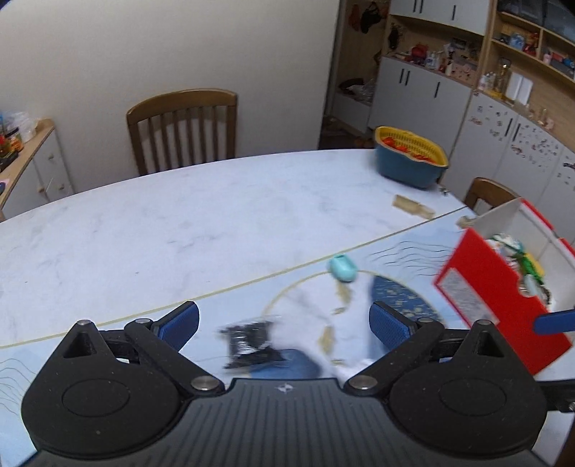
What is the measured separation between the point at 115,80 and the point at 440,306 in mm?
1202

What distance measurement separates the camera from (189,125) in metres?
0.995

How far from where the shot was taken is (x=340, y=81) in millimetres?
2751

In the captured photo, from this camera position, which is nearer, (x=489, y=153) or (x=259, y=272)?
(x=259, y=272)

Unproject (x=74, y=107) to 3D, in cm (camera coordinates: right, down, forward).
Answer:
(-82.9, -52.0, 71.9)

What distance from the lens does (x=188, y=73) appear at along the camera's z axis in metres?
0.892

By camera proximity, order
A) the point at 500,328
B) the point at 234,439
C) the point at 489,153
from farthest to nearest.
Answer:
1. the point at 489,153
2. the point at 500,328
3. the point at 234,439

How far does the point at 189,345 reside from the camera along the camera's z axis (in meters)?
0.252

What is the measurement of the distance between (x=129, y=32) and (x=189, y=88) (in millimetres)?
376

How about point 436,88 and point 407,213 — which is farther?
point 436,88

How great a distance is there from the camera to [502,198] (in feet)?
1.927

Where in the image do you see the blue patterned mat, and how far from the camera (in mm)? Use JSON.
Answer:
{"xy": [399, 298], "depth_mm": 320}

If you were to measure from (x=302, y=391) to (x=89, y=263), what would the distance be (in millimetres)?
376

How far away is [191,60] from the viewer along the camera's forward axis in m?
0.862

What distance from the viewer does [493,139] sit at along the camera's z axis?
1.429 meters

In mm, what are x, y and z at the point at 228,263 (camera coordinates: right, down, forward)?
(-72, 31, 338)

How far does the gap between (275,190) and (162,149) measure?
31.13 inches

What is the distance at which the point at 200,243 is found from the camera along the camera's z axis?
35.9cm
